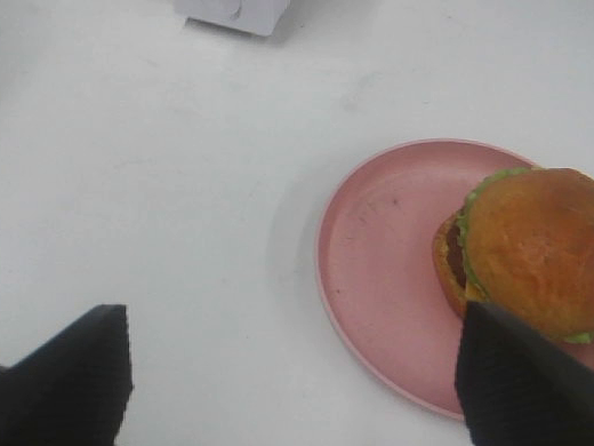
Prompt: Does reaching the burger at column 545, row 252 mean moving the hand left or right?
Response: Right.

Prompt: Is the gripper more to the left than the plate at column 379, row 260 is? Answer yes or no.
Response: Yes.

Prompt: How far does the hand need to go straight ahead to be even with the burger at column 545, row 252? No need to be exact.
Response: 181 millimetres.

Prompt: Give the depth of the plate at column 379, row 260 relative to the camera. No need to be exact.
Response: 406 millimetres.

